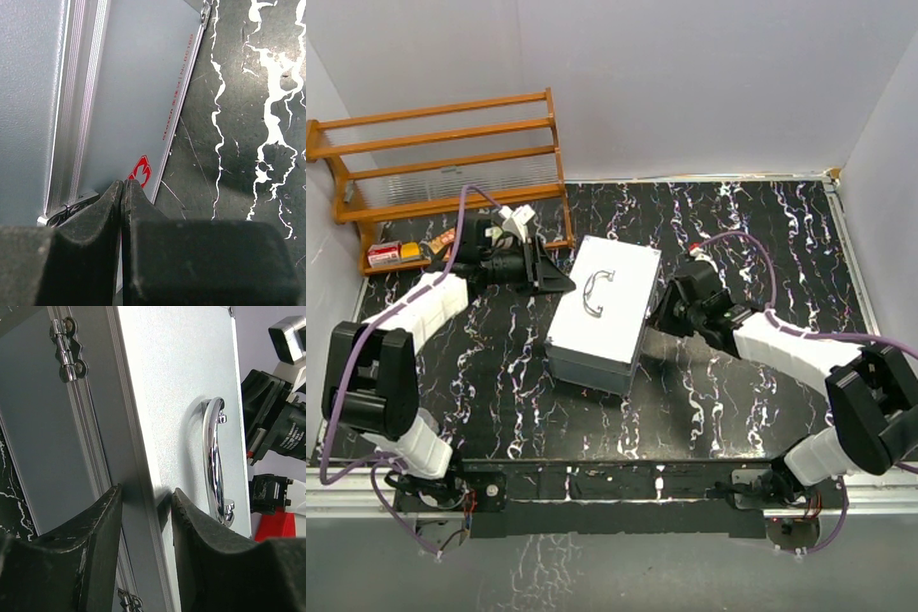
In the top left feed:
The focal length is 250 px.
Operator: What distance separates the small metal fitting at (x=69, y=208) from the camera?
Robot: 112 millimeters
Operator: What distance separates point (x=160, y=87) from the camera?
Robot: 157 millimeters
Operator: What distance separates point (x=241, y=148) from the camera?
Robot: 185 millimeters
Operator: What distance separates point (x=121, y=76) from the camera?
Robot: 121 millimeters
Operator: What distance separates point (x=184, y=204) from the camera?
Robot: 216 millimeters
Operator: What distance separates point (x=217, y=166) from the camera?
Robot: 196 millimeters
